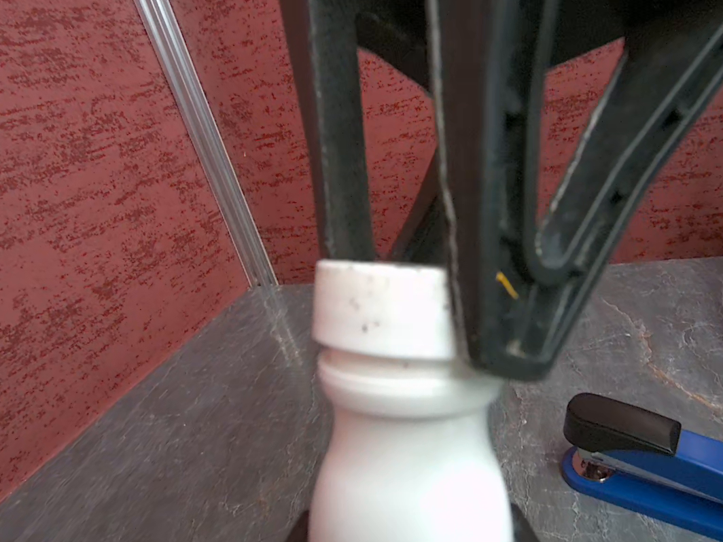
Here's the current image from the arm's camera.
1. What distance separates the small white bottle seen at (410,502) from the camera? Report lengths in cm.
6 centimeters
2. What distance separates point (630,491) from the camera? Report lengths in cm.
28 centimeters
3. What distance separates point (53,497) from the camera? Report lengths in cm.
48 centimeters
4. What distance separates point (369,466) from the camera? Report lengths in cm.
7 centimeters
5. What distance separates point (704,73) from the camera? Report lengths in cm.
7 centimeters
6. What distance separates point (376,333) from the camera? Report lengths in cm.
6 centimeters
